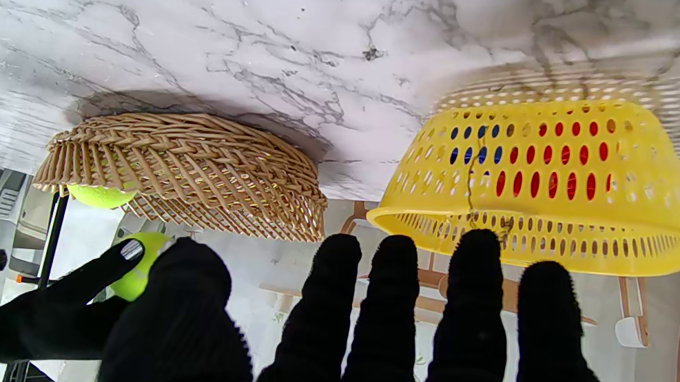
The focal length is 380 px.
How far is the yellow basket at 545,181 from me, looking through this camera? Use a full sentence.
The yellow basket at 545,181 lies at roughly 15 cm from the camera.
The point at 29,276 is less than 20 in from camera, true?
No.
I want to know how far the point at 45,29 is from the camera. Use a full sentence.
The point at 45,29 appears at a camera distance of 23 cm.
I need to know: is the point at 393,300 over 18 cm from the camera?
No.
